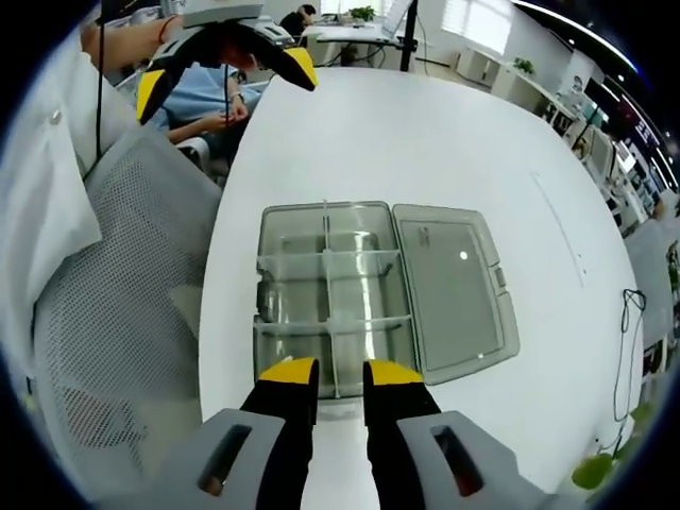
Input: If you measured straight from pixel (351, 70) to pixel (371, 205) with a ruler, what would you get?
Output: Roughly 0.590 m in a straight line.
Input: Looking at this photo, what's the depth of the dividers at (330, 288)?
Output: Looks like 0.209 m.
Input: please estimate depth for pixel (321, 185)
Output: 0.267 m, roughly.
Input: For the log: distance between pixel (431, 375) and the dividers at (330, 288)?
Output: About 0.118 m apart.
Input: i need the depth for pixel (417, 136)
Output: Close to 0.326 m.
Input: Depth reading at pixel (351, 70)?
Output: Pixel (351, 70) sits about 0.490 m away.
